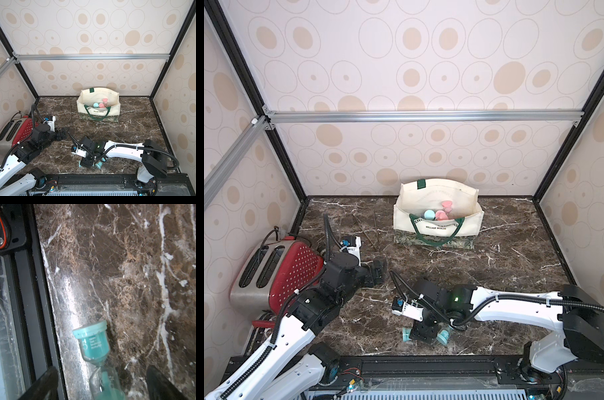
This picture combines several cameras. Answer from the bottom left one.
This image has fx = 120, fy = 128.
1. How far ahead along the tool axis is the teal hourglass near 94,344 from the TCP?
34 millimetres
